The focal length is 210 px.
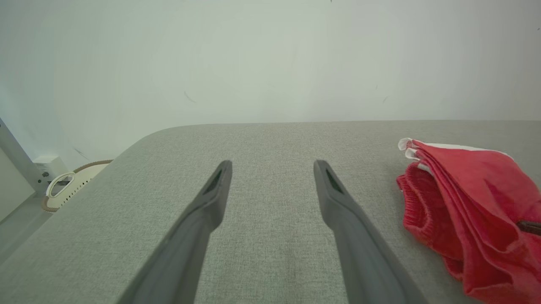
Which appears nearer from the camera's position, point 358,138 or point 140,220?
point 140,220

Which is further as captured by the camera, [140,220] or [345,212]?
[140,220]

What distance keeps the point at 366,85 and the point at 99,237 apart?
613mm

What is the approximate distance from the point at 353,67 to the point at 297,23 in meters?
0.179

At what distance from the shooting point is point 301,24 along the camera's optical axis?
489 millimetres

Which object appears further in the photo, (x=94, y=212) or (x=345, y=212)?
(x=94, y=212)

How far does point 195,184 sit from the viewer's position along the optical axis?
27.0 cm

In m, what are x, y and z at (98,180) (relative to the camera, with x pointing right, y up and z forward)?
(-0.265, -0.055, 0.313)

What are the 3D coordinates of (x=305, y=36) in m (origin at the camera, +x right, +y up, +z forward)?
(0.091, 0.267, 0.501)

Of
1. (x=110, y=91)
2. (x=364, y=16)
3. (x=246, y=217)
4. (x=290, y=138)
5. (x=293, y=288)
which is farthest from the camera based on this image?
(x=110, y=91)

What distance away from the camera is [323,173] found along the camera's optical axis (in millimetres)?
94

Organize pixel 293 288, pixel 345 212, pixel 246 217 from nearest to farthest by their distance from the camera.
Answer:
pixel 345 212 < pixel 293 288 < pixel 246 217

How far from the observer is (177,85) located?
1.881 ft

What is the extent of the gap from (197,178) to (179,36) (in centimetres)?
41.9

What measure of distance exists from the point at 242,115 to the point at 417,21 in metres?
0.496

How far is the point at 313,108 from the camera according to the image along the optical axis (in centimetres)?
58.6

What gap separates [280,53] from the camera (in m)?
0.522

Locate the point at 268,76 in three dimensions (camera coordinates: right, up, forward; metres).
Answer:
(-0.002, 0.186, 0.549)

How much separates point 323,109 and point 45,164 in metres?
0.948

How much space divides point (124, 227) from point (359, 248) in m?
0.248

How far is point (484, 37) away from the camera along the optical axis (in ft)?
1.569

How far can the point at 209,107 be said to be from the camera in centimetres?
59.8

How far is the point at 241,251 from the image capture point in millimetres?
188
